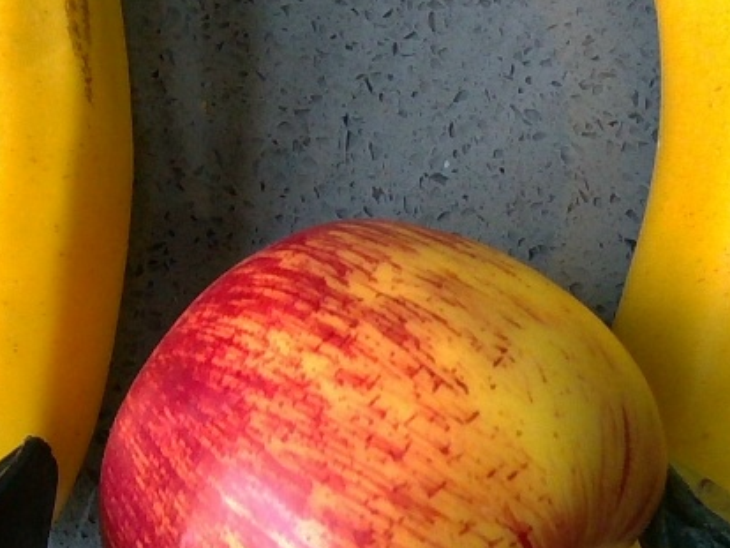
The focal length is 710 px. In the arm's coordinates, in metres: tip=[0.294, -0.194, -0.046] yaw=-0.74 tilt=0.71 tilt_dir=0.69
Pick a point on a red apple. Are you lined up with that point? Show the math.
Red apple: at (378, 467)
Spot straight below the gripper: (332, 464)
Gap right in the picture ≈ -0.003 m
Gap up in the picture ≈ 0.000 m
Picture right, in the arm's axes = (cos(yaw), sin(yaw)) = (cos(-0.74), sin(-0.74)) = (0.738, -0.674)
Picture up, in the arm's axes = (-sin(yaw), cos(yaw)) = (0.674, 0.738)
Move = gap right × picture right + gap up × picture up = -0.003 × (0.738, -0.674) + 0.000 × (0.674, 0.738) = (-0.002, 0.002) m
Target = tip + move = (0.294, -0.194) + (-0.002, 0.002) = (0.292, -0.192) m
Length of the move = √((-0.002)² + 0.002²) = 0.003 m
Lined up (within 0.02 m)? 0.003 < 0.02, so yes
